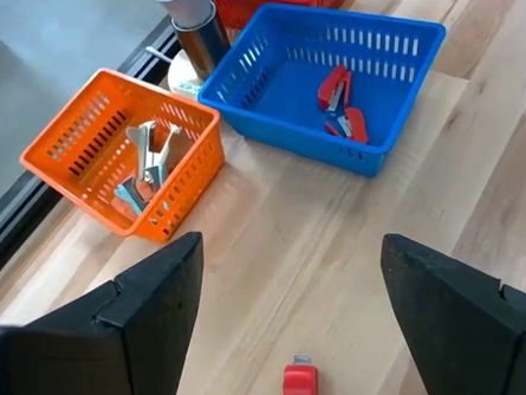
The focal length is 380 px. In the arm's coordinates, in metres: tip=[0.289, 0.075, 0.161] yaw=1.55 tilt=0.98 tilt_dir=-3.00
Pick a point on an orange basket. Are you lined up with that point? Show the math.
Orange basket: at (79, 156)
Going straight down, the gripper lands at: (336, 365)
Offset right in the image ≈ -0.217 m
Offset up in the image ≈ 0.187 m
Image right, in the arm's axes = (cos(yaw), sin(yaw)) = (cos(1.55), sin(1.55)) = (0.021, 1.000)
Image up, in the arm's axes = (-sin(yaw), cos(yaw)) = (-1.000, 0.021)
Move = offset right × image right + offset up × image up = -0.217 × (0.021, 1.000) + 0.187 × (-1.000, 0.021) = (-0.192, -0.213) m
Target = tip + move = (0.289, 0.075) + (-0.192, -0.213) = (0.097, -0.138) m
Length of the move = √((-0.192)² + (-0.213)²) = 0.287 m
Lined up (within 0.02 m)? 0.287 ≥ 0.02, so no
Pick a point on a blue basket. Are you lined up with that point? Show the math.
Blue basket: at (299, 39)
Going straight down, the gripper lands at: (336, 365)
Offset right in the image ≈ 0.002 m
Offset up in the image ≈ 0.255 m
Image right, in the arm's axes = (cos(yaw), sin(yaw)) = (cos(1.55), sin(1.55)) = (0.021, 1.000)
Image up, in the arm's axes = (-sin(yaw), cos(yaw)) = (-1.000, 0.021)
Move = offset right × image right + offset up × image up = 0.002 × (0.021, 1.000) + 0.255 × (-1.000, 0.021) = (-0.255, 0.007) m
Target = tip + move = (0.289, 0.075) + (-0.255, 0.007) = (0.034, 0.082) m
Length of the move = √((-0.255)² + 0.007²) = 0.255 m
Lined up (within 0.02 m)? 0.255 ≥ 0.02, so no
